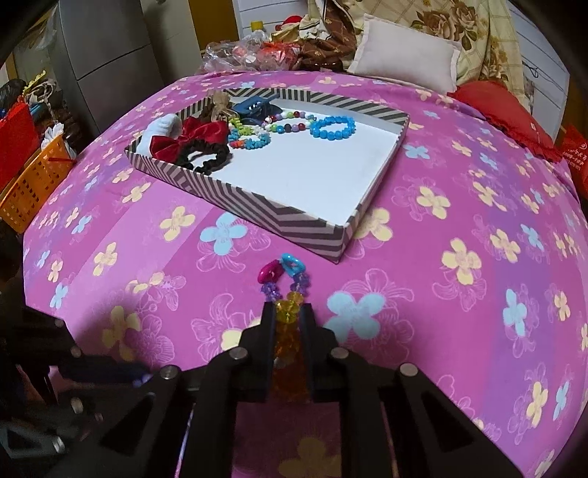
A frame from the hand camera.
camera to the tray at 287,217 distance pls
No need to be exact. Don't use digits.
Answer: fourteen centimetres
